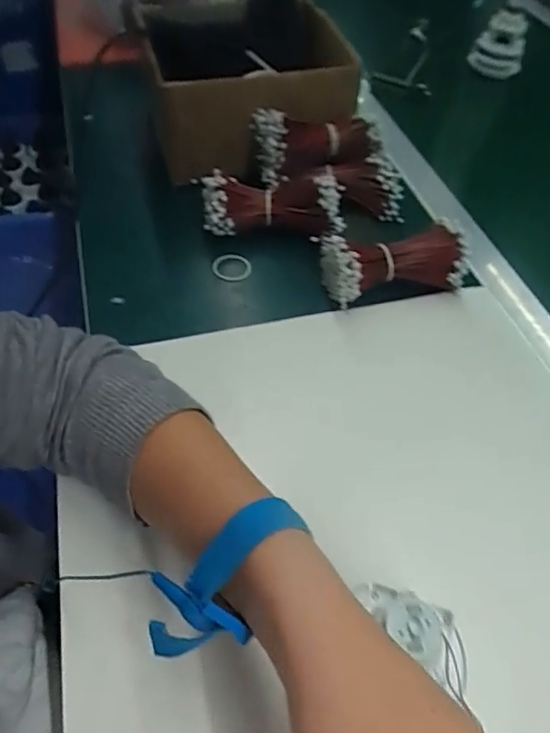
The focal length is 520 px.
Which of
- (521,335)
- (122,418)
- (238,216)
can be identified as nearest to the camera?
(122,418)

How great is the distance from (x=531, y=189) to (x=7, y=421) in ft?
3.23

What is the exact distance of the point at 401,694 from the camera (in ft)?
0.58

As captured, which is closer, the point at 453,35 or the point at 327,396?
the point at 327,396

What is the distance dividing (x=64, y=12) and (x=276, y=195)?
47.5 cm

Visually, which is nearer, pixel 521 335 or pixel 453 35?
pixel 521 335

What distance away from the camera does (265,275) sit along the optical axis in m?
0.50

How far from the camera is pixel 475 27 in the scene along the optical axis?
2.452 ft

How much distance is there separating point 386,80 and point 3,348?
2.174 feet

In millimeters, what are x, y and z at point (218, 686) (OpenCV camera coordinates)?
(-31, 175, 285)

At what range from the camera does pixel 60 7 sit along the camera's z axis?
2.334 ft

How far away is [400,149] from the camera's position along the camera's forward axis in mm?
548

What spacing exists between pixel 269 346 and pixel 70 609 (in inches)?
9.65

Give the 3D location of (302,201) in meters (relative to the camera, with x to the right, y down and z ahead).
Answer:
(0.026, -0.153, 0.483)

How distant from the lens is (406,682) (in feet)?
0.59

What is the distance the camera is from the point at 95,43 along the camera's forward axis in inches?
27.20

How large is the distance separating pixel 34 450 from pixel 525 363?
37.7cm

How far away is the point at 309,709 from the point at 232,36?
2.021 ft

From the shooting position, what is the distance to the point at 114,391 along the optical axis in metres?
0.29

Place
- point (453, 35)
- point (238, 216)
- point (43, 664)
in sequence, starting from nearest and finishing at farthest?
point (43, 664) < point (238, 216) < point (453, 35)

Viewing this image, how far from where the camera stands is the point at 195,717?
28.2cm

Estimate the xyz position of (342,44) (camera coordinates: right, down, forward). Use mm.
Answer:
(68, -328, 529)

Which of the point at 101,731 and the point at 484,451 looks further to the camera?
the point at 484,451
